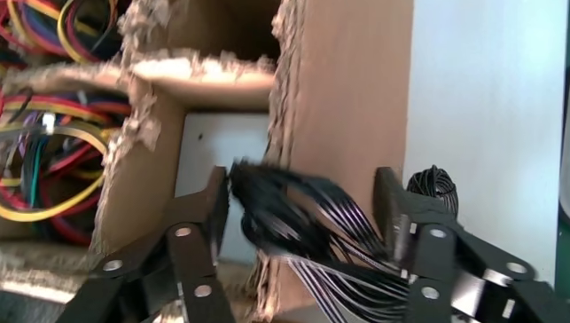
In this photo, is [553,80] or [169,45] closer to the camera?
[169,45]

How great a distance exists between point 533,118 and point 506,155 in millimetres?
46

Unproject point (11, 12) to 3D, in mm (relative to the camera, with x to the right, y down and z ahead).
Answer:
(-155, -84, 218)

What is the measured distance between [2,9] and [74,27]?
45mm

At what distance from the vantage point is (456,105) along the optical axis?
1.283ft

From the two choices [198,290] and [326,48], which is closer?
[198,290]

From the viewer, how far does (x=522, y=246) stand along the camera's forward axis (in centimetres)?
36.9

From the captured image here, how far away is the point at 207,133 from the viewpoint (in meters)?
0.241

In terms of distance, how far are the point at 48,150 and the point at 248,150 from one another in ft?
0.367

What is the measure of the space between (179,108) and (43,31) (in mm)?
85

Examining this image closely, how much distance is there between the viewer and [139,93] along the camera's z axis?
20.5cm

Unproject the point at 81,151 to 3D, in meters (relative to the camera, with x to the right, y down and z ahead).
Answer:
(-0.113, -0.006, 0.212)

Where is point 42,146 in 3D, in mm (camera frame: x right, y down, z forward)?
(-132, -8, 207)

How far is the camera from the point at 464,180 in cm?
38.2

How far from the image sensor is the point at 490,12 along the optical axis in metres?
0.399

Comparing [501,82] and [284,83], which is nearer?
[284,83]

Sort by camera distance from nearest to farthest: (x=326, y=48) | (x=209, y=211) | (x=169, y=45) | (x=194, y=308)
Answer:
(x=194, y=308)
(x=209, y=211)
(x=326, y=48)
(x=169, y=45)

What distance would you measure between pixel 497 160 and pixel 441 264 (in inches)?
12.82

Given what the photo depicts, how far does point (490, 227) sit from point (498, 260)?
30.2 centimetres

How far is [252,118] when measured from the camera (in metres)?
0.238

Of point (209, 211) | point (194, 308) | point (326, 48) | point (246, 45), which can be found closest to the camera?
point (194, 308)

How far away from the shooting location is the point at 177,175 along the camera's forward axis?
240 mm

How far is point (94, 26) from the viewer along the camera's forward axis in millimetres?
247
